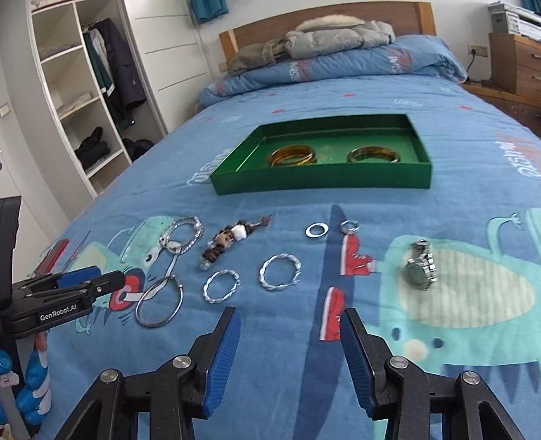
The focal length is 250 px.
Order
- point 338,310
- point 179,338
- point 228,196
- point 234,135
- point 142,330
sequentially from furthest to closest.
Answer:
point 234,135 → point 228,196 → point 142,330 → point 179,338 → point 338,310

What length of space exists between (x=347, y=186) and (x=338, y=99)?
57.1 cm

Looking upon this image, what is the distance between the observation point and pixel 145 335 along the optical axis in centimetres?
22.4

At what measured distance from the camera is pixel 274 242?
0.877 ft

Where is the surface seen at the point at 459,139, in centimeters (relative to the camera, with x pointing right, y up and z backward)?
(33.7, 15.8, -35.6)

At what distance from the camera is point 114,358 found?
0.211 metres

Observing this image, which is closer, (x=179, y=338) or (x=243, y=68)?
(x=179, y=338)

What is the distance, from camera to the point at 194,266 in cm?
28.4

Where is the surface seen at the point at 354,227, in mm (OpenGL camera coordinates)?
(84, -7, -248)

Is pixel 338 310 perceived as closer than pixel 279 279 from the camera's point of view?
Yes

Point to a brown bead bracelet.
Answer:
(227, 242)

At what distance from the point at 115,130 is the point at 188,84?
74.3cm

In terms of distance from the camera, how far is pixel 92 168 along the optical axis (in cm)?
117.4

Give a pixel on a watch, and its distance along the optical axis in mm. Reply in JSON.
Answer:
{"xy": [419, 268], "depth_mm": 180}

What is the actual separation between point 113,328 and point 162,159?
0.570 metres

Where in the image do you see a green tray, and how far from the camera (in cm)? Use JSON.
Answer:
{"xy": [321, 178], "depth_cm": 31.1}

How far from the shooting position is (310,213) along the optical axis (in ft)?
0.929

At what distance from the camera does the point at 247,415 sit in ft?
0.469

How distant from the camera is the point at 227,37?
1.624 m

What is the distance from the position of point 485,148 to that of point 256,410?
1.636 ft

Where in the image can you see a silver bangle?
(160, 300)
